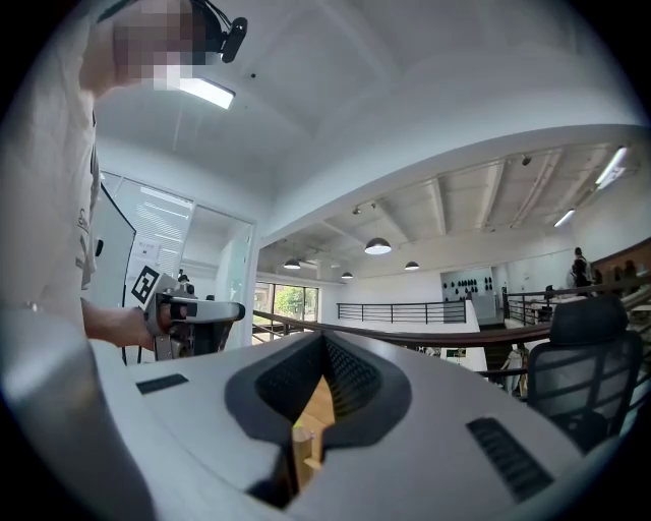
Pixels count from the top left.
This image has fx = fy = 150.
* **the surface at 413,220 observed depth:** 479 cm
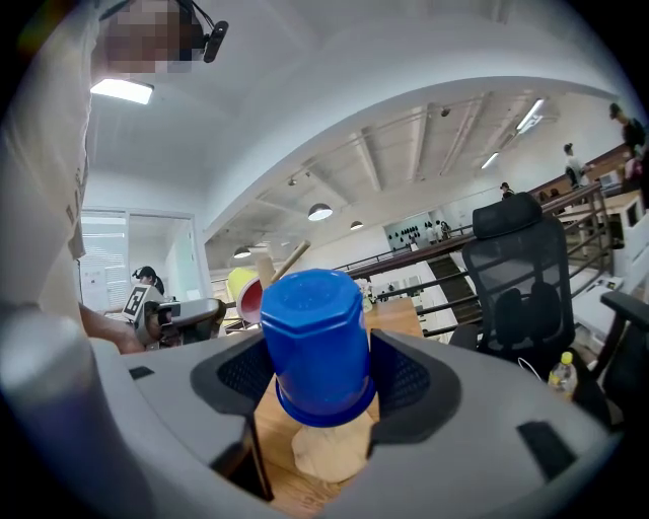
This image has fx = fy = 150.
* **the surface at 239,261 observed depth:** 537 cm
